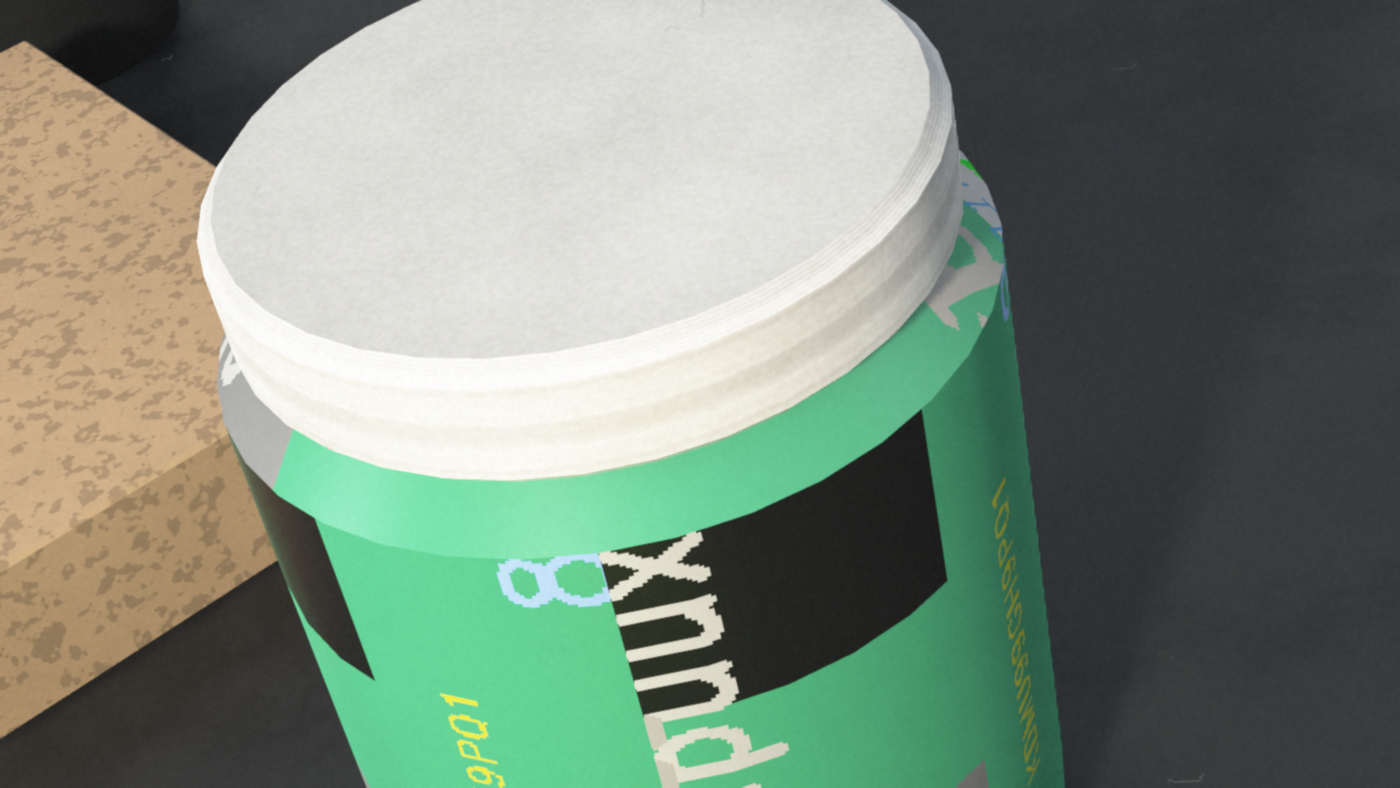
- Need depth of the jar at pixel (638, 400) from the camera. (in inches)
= 8.5
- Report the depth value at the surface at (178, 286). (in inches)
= 15.1
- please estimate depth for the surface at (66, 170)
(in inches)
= 16.5
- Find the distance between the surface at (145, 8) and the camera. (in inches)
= 19.7
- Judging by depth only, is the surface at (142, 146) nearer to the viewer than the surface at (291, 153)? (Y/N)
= N
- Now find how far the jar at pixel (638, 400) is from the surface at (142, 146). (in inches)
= 9.1
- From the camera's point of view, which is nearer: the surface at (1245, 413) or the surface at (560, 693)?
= surface at (560, 693)
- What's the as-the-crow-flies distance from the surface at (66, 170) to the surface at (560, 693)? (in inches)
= 8.7
